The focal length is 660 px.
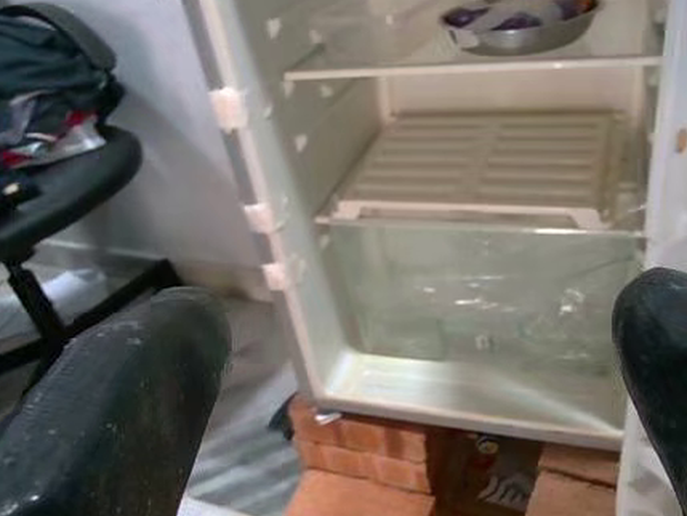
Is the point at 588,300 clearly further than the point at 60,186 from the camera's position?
No

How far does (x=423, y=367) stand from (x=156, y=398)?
84.2 cm

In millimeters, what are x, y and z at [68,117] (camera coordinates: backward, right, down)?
(-1116, -454, -231)

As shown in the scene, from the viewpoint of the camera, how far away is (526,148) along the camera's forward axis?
2.728 feet

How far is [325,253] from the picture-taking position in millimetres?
857

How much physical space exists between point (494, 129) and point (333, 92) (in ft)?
0.740

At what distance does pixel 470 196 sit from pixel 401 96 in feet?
0.962

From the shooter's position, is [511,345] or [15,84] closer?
[511,345]

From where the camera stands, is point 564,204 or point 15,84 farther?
point 15,84

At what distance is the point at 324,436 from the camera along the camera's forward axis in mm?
956

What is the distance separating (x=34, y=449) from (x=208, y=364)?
0.035 meters

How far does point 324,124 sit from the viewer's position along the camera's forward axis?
83.0 centimetres

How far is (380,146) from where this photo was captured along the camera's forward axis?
3.001 feet

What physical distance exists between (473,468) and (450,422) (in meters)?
0.234

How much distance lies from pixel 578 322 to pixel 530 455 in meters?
0.333

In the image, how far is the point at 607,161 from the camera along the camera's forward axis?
77.2cm

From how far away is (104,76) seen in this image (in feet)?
3.779

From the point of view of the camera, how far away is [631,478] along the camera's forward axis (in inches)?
22.43

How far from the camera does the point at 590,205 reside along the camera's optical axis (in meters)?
0.699

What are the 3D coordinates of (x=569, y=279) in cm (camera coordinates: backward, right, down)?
(-75.2, 26.8, 2.6)

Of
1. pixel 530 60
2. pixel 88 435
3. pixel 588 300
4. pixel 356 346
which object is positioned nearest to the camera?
pixel 88 435

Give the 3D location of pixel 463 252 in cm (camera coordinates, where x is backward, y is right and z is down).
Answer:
(-78.8, 14.8, -0.6)

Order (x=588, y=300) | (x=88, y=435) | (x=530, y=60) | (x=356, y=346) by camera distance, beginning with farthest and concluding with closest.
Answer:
(x=356, y=346) → (x=588, y=300) → (x=530, y=60) → (x=88, y=435)
